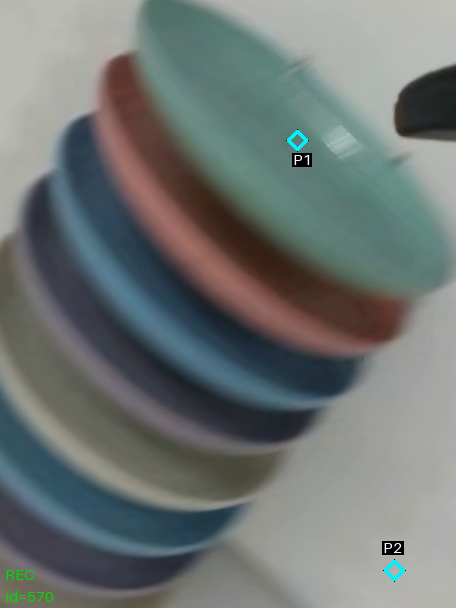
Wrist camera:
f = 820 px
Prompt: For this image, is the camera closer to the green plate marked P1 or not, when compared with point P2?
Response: yes

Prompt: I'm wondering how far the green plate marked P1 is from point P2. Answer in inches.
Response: 11.7 in

